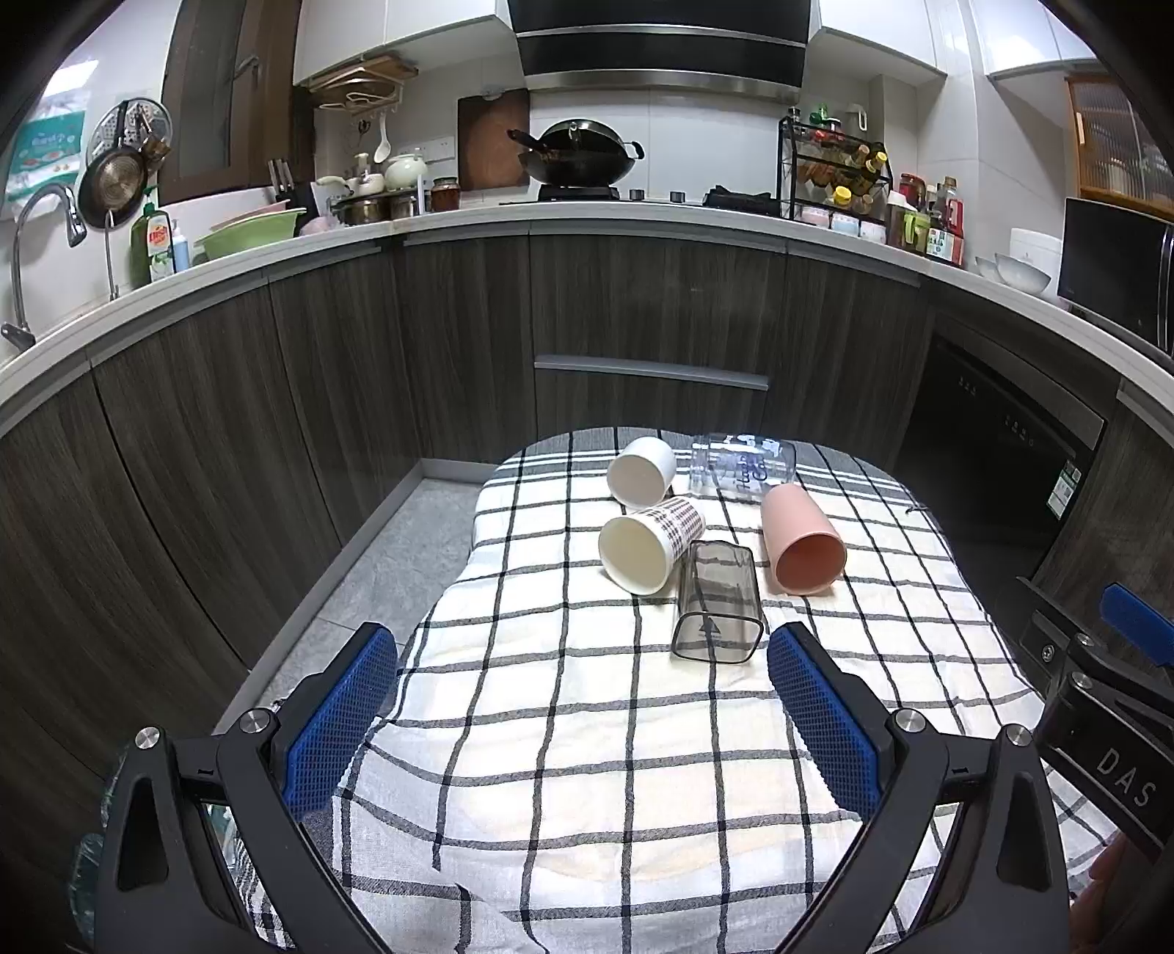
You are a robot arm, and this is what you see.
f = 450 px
How much jaw opening does the plain white cup @ (642, 475) require in m? Just the number. Answer: 0.065
What is the direct line distance between the plain white cup @ (642, 475) and the pink cup @ (792, 511) in m? Just the number. Answer: 0.164
Tell me which of the plain white cup @ (642, 475) and the pink cup @ (792, 511) is more distant from the lens. Answer: plain white cup
